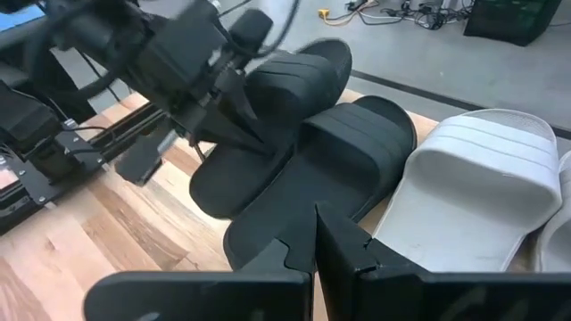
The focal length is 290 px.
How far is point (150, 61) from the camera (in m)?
0.202
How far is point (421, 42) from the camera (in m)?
2.370
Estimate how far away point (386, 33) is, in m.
2.534
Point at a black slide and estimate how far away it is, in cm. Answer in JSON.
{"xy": [355, 144], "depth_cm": 23.8}
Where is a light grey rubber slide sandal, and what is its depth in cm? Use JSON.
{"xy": [476, 196], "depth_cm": 22.9}
